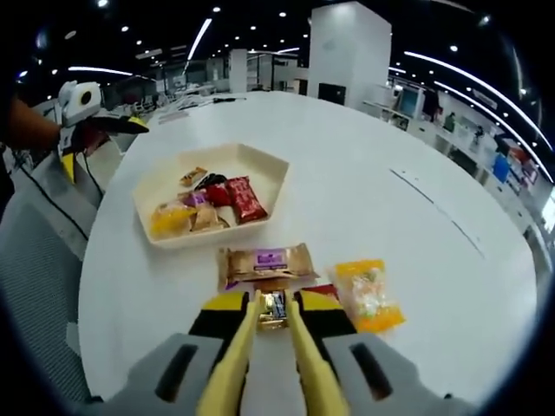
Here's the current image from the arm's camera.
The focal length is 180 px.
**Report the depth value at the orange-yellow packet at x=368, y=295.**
~5 inches

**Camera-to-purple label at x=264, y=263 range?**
~6 inches

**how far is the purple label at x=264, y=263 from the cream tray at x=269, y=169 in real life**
~6 inches

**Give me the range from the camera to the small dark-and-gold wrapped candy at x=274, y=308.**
~4 inches

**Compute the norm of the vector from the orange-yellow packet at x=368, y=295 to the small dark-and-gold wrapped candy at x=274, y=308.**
~3 inches

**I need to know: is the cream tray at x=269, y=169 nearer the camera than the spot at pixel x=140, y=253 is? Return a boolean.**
false

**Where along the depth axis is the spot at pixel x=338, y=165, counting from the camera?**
~13 inches

